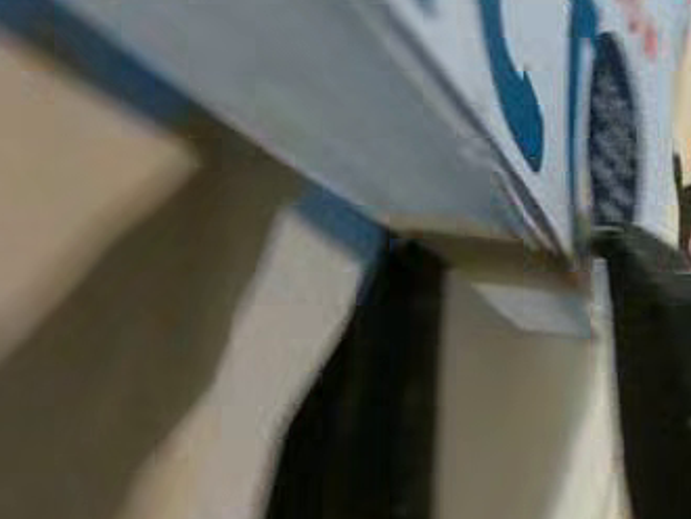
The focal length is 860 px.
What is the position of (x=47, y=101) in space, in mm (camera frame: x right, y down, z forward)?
(-29, -16, 87)

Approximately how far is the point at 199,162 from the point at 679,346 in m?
0.06

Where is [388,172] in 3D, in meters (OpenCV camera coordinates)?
(0.004, -0.008, 0.084)

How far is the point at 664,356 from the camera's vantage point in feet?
0.25

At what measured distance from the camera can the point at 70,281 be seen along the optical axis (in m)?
0.10

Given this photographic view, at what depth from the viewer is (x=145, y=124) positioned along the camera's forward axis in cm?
10.0

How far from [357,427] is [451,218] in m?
0.02

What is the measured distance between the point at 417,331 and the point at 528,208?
18 mm

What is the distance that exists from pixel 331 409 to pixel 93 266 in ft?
0.14

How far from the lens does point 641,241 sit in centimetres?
9.2

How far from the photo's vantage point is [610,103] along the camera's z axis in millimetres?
118

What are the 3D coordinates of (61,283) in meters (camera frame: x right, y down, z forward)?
(-0.030, 0.002, 0.097)

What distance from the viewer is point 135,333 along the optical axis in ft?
0.33

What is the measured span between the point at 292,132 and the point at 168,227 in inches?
1.36

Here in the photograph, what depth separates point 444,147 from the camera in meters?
0.08

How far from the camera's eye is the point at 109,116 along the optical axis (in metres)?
0.10

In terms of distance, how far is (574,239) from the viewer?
97 mm

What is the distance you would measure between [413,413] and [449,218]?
0.02m
